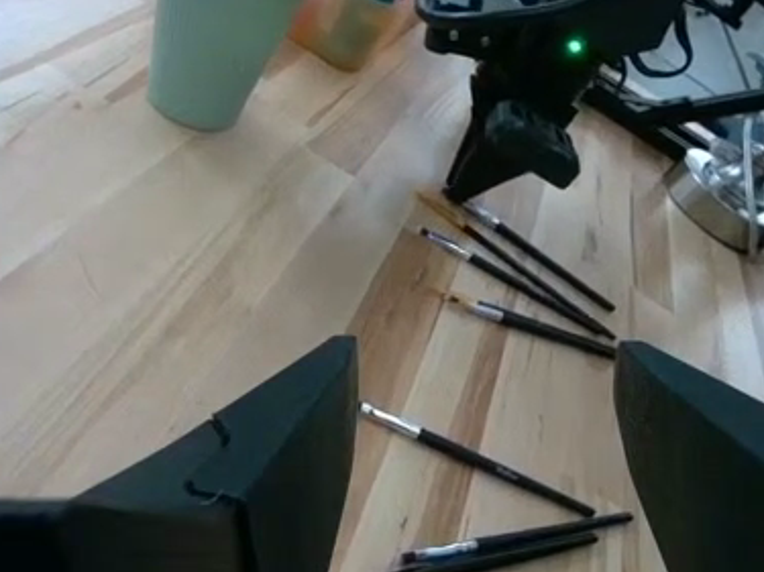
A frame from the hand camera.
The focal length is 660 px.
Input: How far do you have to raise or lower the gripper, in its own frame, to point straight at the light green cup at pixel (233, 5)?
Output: Up by 66 mm
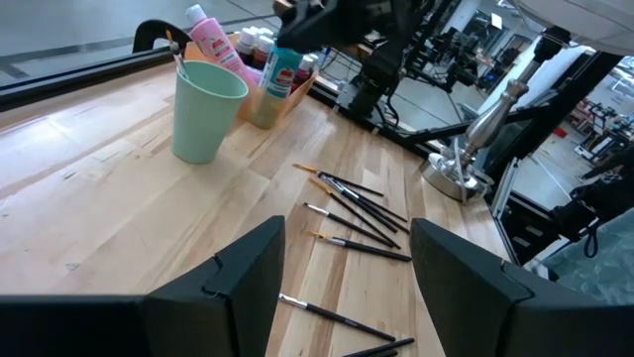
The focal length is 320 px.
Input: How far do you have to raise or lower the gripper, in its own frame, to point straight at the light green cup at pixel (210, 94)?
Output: Up by 26 mm
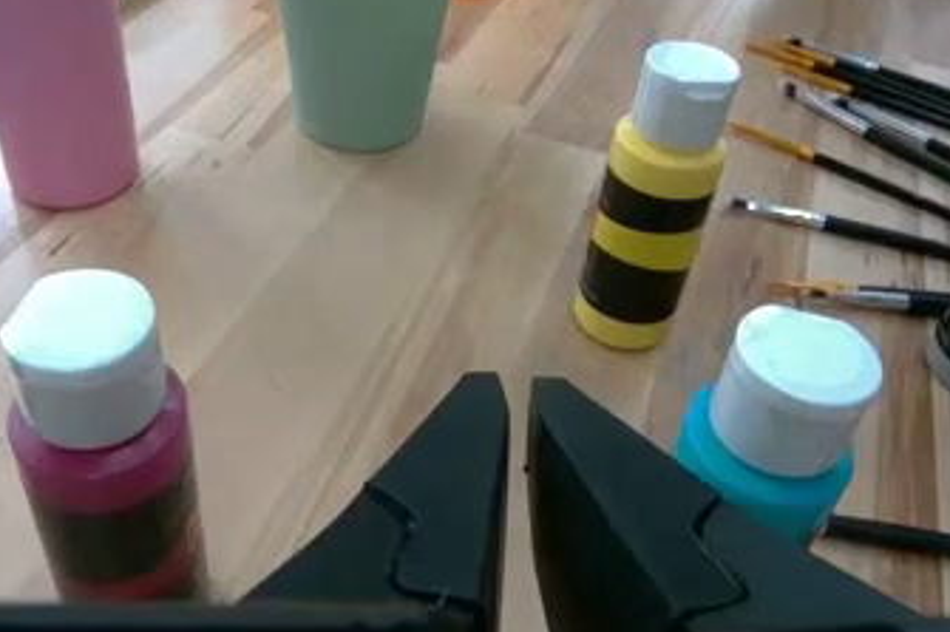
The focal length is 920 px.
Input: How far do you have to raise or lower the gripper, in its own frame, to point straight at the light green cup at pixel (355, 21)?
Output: Up by 27 mm
